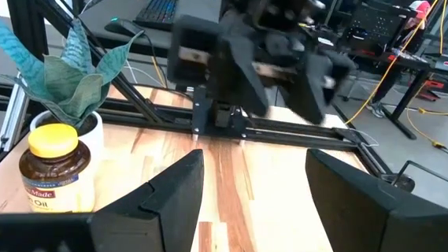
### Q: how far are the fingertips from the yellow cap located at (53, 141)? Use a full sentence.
The separation between the fingertips and the yellow cap located at (53, 141) measures 26.7 centimeters.

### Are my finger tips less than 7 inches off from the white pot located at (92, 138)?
No.

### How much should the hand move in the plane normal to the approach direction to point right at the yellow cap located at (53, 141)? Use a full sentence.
It's 20.9 centimeters to the left and 6.8 centimeters down in the gripper's frame.

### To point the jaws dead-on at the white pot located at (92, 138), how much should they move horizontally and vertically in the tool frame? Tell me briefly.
Go 23.2 centimeters to the left and 11.7 centimeters down.

